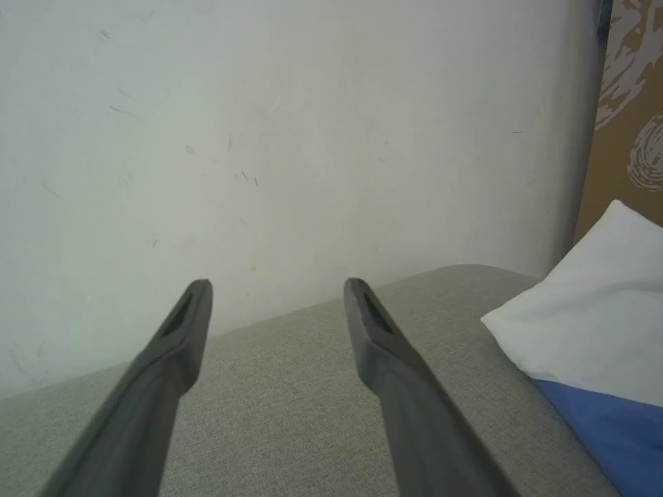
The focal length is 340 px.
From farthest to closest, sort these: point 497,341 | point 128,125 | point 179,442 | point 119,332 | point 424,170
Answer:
point 424,170
point 119,332
point 128,125
point 497,341
point 179,442

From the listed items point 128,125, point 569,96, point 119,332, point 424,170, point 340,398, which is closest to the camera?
point 340,398

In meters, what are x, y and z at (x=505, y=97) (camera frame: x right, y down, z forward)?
(0.376, -0.329, 0.773)

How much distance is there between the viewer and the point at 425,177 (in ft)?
2.361

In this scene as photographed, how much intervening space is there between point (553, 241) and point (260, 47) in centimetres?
94.8

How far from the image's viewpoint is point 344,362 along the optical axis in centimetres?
37.7

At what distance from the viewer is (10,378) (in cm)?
43.5

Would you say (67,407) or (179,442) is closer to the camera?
(179,442)

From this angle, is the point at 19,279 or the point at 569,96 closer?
the point at 19,279

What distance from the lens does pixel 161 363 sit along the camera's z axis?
2.97 inches

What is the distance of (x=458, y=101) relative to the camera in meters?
0.709

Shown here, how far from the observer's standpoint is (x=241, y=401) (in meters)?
0.325

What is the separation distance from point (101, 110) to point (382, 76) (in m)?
0.452

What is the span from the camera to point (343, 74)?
56.6cm

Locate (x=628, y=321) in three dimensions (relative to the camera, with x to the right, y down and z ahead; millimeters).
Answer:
(230, 56, 285)

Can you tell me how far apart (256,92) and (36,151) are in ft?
1.009

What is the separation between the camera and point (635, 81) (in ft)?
2.550

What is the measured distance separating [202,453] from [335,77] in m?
0.547

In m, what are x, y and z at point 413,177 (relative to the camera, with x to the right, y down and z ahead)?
(0.161, -0.142, 0.705)

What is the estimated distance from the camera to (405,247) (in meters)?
0.747

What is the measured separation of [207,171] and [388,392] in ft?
1.605

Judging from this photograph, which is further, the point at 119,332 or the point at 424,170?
the point at 424,170

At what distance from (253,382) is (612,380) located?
305mm
